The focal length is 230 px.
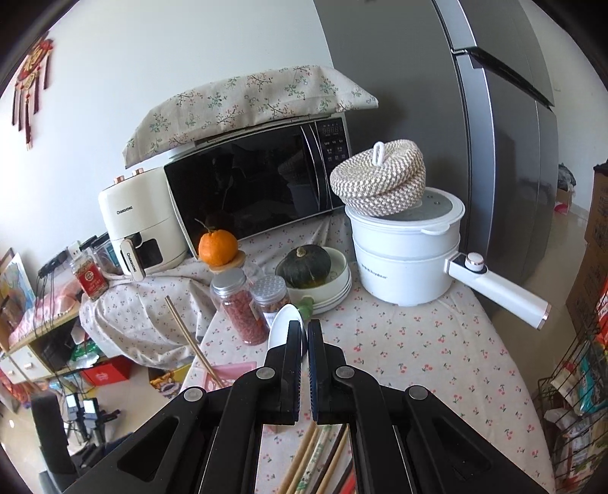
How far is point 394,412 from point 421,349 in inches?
13.13

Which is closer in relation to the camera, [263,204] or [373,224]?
[373,224]

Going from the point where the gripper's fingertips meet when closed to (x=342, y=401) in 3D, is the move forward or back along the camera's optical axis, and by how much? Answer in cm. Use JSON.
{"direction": "back", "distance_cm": 6.0}

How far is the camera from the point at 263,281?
0.39 metres

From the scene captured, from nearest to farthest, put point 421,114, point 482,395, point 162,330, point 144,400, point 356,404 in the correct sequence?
1. point 356,404
2. point 482,395
3. point 421,114
4. point 162,330
5. point 144,400

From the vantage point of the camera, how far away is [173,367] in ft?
2.02

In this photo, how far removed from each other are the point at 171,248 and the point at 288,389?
627mm

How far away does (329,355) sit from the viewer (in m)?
0.09

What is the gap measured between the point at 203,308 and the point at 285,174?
1.341 ft

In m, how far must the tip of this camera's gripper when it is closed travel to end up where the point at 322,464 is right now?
0.23

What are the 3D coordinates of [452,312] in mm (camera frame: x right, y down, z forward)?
(279, 87, 379)

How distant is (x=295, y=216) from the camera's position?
585 mm

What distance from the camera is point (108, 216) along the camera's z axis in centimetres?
45.6

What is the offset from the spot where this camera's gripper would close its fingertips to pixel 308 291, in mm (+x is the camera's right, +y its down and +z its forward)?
(4, 7, 287)

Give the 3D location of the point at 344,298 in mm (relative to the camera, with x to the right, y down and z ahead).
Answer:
(78, 63, 462)

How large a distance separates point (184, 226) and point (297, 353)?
506 mm

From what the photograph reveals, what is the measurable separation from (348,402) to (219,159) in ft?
1.71

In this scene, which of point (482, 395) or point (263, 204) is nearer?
point (482, 395)

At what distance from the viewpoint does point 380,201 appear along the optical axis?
1.082ft

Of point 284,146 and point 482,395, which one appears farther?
point 284,146

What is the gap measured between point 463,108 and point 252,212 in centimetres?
55.0

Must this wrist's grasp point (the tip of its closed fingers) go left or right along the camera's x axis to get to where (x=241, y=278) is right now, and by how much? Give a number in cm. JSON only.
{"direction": "left", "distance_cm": 10.4}

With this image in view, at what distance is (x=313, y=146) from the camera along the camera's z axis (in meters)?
0.50

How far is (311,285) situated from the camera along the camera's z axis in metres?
0.44

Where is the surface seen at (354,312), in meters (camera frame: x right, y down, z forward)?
(0.096, 0.089, 0.447)

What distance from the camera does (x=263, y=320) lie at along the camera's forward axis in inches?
15.57

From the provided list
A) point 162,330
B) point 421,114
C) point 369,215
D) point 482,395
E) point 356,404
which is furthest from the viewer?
point 162,330
